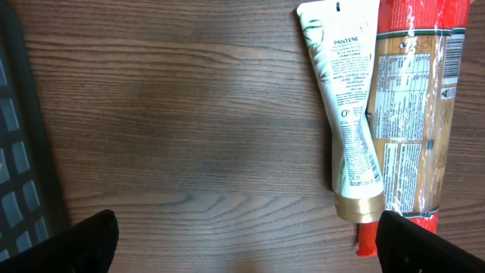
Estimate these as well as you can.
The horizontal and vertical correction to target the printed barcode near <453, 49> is 192 millimetres right and 46 millimetres up.
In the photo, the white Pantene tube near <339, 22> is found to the right of the gripper.
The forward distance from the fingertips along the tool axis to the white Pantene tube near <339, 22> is 173 millimetres.
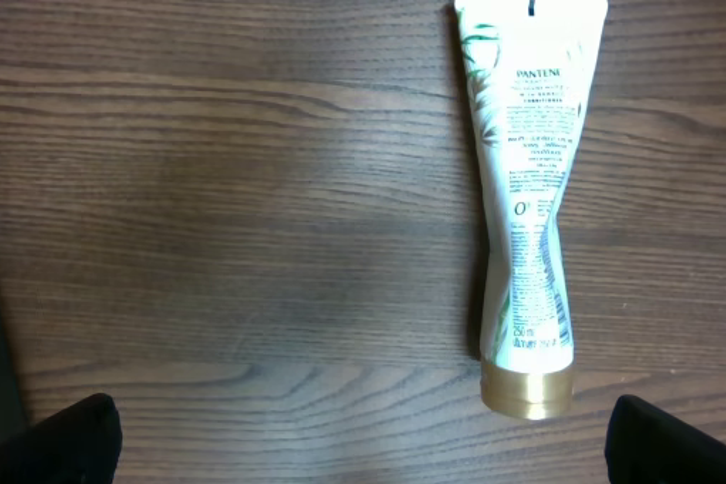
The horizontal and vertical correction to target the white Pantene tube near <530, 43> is 84 millimetres right and 68 millimetres up.
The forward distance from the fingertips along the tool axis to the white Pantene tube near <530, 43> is 173 millimetres.
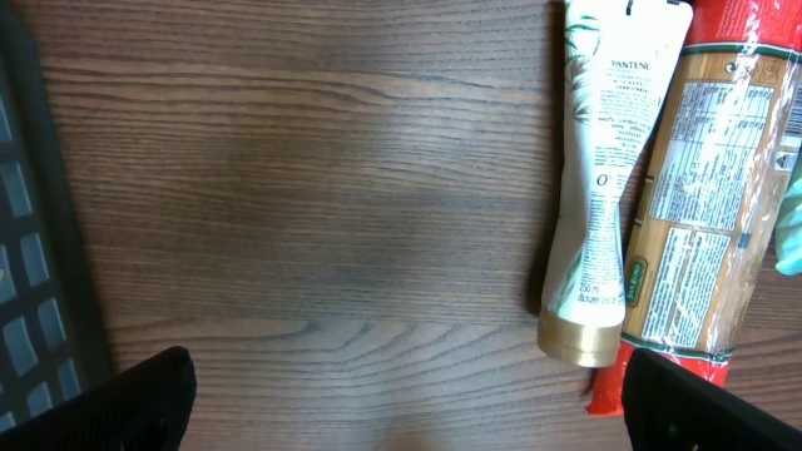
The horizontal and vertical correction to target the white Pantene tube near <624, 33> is 121 millimetres right and 70 millimetres up.
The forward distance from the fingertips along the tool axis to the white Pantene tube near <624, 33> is 173 millimetres.
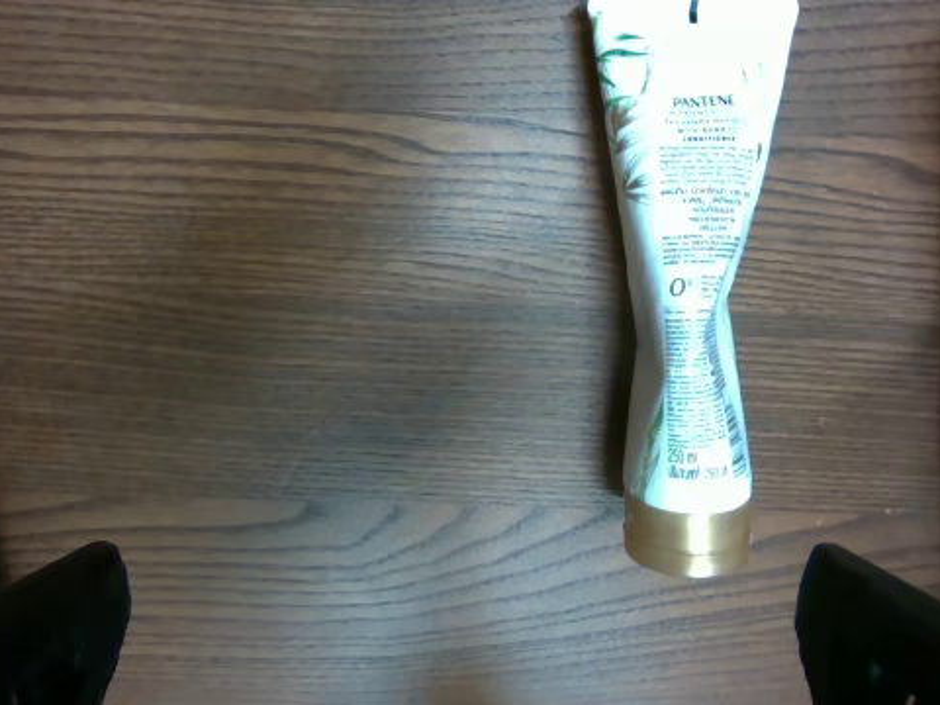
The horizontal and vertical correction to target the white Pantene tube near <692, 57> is 84 millimetres right and 68 millimetres up.
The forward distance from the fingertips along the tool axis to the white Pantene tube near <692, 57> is 174 millimetres.
